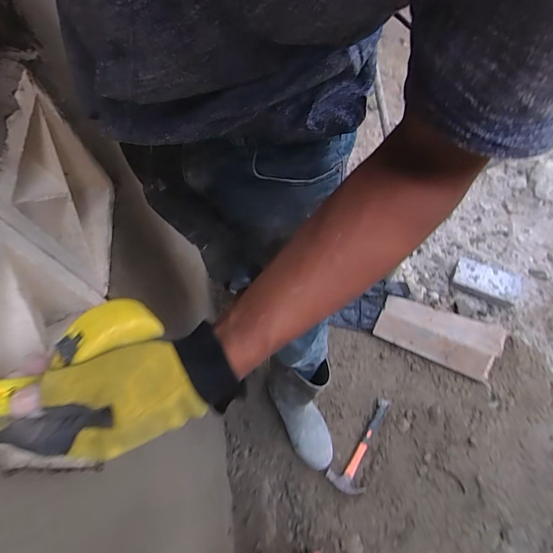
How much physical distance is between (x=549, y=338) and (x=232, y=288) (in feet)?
3.258

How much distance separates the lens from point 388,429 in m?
1.015

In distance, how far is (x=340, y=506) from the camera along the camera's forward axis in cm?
92.0

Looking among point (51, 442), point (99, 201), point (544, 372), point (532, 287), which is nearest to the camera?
point (51, 442)

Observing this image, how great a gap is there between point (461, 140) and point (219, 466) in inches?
35.75

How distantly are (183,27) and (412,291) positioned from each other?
3.628 feet

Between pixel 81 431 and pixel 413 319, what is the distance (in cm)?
105.8

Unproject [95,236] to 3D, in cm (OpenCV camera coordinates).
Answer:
(-24.6, -5.4, 48.9)

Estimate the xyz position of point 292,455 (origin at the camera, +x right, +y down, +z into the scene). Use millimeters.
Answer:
(44, 486, 981)

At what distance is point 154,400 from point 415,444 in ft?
3.189

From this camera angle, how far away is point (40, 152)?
41.4 cm

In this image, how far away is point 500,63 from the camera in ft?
0.580

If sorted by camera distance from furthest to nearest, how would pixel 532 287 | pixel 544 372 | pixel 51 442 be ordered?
pixel 532 287, pixel 544 372, pixel 51 442

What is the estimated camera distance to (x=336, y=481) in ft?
3.081

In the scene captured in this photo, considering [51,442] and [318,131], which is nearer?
[51,442]

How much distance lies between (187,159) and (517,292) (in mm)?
1146

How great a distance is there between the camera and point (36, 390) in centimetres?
23.7

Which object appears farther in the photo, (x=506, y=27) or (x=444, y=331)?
(x=444, y=331)

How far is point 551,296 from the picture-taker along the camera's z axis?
1.147 metres

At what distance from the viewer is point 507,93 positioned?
18.5 cm

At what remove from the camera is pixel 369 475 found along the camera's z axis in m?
0.958

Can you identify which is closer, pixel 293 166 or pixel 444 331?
pixel 293 166

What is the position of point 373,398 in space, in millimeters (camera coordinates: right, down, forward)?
(288, 360, 1065)
